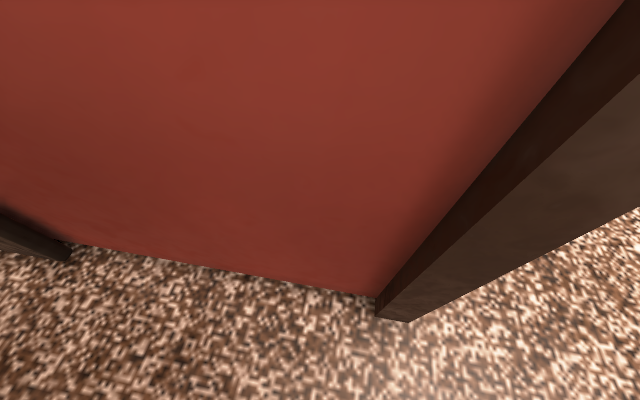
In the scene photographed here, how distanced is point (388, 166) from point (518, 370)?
46.7 cm

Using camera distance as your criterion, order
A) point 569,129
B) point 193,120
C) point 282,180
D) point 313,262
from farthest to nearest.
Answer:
1. point 313,262
2. point 282,180
3. point 193,120
4. point 569,129

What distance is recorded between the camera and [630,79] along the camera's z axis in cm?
8.3

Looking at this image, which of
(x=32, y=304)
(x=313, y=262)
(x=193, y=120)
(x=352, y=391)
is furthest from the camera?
(x=32, y=304)

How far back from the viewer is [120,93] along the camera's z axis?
6.52 inches

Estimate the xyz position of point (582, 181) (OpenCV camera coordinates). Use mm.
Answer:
(124, -9, 121)

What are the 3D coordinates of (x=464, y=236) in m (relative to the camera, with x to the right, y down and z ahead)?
(0.102, 0.026, 0.179)

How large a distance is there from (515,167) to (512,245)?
0.241 ft

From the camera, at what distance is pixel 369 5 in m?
0.103

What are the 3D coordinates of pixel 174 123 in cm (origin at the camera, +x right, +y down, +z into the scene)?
(-10.3, -5.4, 18.0)

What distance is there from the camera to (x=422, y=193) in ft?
0.642

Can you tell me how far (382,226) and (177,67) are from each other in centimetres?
20.2

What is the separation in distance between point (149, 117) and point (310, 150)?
0.116 m

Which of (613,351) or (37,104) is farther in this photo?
(613,351)

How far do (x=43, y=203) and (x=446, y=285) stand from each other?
536 millimetres

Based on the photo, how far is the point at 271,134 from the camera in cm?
17.2

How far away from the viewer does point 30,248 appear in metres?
0.441

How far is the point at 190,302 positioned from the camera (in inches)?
18.23

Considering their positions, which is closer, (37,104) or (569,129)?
(569,129)

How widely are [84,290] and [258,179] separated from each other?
1.629 ft

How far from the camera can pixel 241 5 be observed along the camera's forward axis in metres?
0.112

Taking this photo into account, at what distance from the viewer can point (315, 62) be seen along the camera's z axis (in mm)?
127

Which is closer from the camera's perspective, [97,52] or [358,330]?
[97,52]
